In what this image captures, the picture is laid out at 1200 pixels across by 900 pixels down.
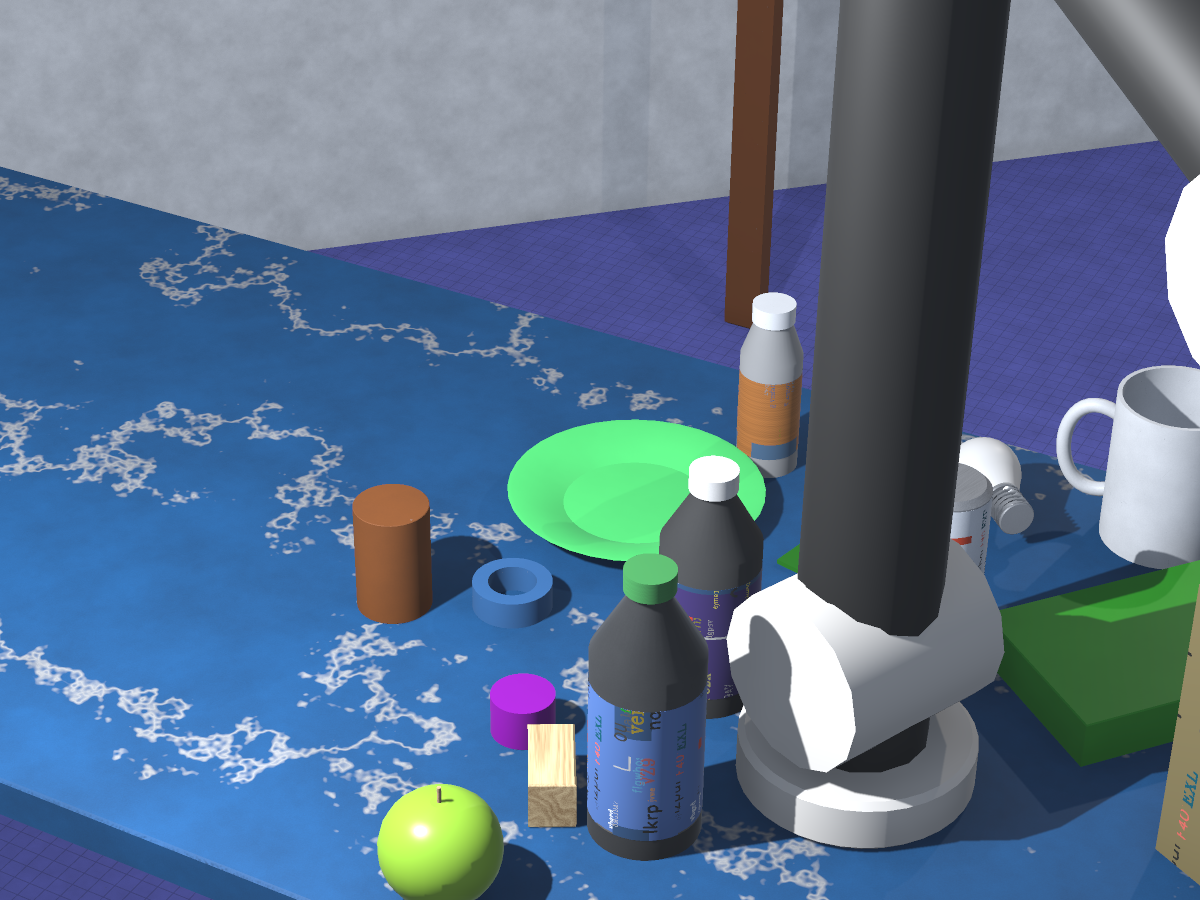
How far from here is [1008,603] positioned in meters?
1.688

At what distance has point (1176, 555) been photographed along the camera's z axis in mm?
1717

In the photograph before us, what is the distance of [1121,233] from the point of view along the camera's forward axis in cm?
406.0

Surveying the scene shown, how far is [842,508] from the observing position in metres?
1.396

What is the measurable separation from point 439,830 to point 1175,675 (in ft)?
1.560

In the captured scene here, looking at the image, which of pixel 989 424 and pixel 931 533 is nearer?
pixel 931 533

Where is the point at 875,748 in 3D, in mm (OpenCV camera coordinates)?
(158, 171, 1477)

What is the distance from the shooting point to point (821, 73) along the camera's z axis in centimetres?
408.6

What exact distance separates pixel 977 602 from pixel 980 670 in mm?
41

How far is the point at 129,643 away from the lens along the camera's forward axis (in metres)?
1.641

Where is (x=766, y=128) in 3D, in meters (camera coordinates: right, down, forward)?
(0.233, -0.450, 3.607)

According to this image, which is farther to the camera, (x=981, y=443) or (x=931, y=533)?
(x=981, y=443)

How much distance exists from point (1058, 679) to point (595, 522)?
13.83 inches

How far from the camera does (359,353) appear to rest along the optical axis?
195.3cm

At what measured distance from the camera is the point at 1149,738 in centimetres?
155.8

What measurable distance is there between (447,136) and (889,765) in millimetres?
2582

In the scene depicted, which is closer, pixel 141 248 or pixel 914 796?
pixel 914 796
